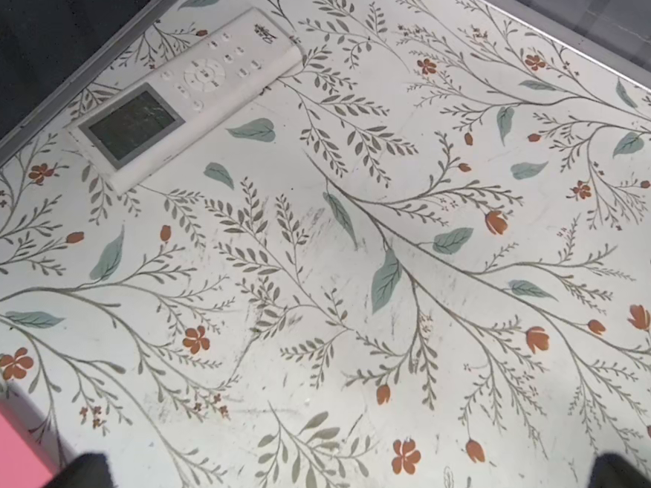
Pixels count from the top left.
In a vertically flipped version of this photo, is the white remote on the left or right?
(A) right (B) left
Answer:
B
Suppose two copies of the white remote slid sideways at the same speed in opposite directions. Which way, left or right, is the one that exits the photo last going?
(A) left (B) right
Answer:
B
